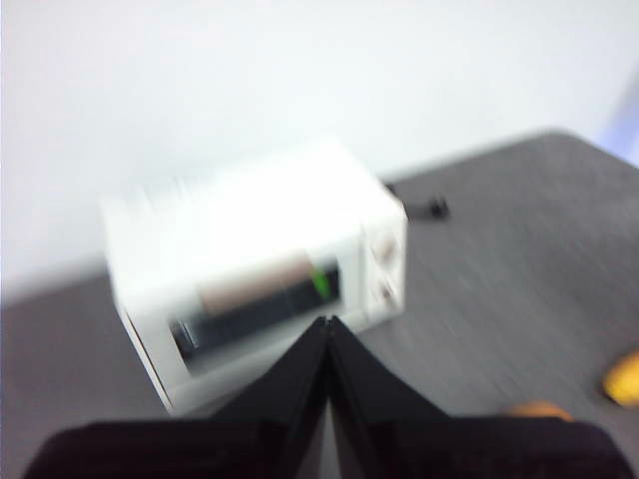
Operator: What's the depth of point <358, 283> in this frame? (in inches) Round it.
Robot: Roughly 25 in from the viewpoint.
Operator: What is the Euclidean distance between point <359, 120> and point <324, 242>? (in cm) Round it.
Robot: It's about 44 cm.
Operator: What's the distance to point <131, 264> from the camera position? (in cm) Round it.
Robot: Point <131, 264> sits about 54 cm away.
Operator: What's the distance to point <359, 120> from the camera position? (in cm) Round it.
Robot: Around 91 cm.
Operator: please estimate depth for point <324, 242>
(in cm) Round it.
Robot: 56 cm, roughly.
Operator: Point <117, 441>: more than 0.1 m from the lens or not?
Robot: no
